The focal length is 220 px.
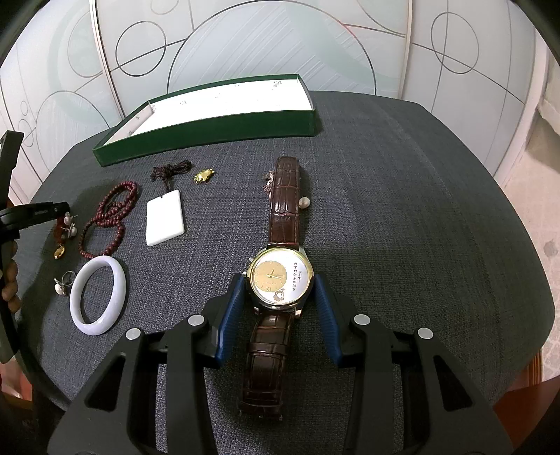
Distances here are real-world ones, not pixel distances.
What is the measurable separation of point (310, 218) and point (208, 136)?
166 millimetres

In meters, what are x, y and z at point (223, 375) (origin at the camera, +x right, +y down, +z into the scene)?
(-0.032, 0.082, 0.096)

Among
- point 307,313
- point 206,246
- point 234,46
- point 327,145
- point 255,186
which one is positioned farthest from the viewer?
point 234,46

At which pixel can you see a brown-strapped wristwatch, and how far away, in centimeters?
(280,276), 11.4 centimeters

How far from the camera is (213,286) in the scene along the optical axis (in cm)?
13.0

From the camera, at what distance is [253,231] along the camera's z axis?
15.5 cm

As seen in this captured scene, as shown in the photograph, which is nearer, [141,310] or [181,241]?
[141,310]

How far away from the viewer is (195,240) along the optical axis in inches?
6.03

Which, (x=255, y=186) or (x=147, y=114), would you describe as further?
(x=147, y=114)

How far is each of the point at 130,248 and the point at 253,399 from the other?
15.0 cm

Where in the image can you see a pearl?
(304, 202)

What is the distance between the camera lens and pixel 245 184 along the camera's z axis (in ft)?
0.62

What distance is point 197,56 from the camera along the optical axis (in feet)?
1.10

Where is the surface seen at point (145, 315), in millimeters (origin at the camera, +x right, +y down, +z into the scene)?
(-91, 60, 116)

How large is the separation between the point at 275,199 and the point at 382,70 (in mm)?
462

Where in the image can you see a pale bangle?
[97,294]

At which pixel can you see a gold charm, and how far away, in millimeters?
(203,175), 195 millimeters

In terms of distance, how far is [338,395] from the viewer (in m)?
0.09

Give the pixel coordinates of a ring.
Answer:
[65, 281]

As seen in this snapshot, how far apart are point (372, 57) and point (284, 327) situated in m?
0.52

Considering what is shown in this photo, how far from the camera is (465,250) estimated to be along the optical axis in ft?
0.44

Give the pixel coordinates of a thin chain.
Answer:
[268, 181]

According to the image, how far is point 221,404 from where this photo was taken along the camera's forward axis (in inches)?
3.30
